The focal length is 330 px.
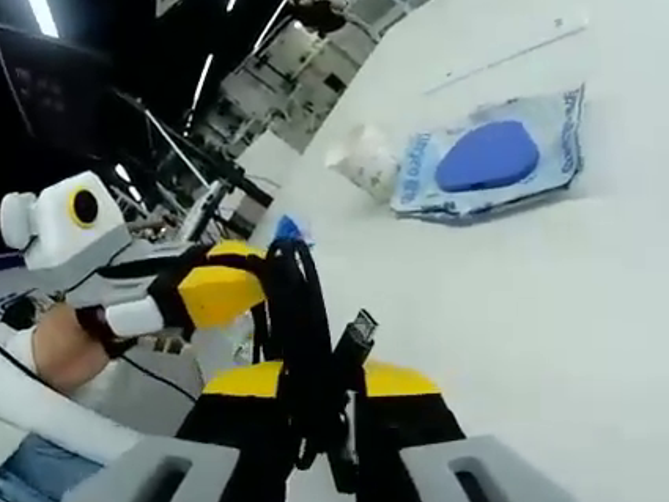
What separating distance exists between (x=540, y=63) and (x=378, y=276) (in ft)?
0.97

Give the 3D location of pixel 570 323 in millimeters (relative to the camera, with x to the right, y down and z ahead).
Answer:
(135, 45, 152)

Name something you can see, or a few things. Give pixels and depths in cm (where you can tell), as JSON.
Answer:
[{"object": "cup", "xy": [362, 161], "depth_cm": 34.8}, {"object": "cable", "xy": [301, 306]}, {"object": "packet", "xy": [493, 156], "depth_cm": 26.0}]

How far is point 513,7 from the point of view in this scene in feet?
1.21

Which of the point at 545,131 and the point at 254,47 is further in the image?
the point at 254,47

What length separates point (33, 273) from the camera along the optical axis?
150 mm

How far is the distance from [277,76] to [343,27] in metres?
2.03

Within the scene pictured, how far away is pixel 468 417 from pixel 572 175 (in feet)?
0.55

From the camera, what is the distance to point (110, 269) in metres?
0.18

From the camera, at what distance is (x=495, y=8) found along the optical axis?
16.62 inches

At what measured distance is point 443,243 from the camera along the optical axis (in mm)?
280

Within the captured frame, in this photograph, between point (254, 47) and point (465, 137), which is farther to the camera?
point (254, 47)

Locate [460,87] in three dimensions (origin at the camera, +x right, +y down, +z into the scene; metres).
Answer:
(0.176, -0.218, 0.391)

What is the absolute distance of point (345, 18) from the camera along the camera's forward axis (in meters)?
2.94

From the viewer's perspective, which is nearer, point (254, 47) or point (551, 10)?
point (551, 10)

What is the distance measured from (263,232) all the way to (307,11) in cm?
336.8

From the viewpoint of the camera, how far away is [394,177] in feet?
1.20

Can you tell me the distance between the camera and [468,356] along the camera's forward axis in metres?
0.20
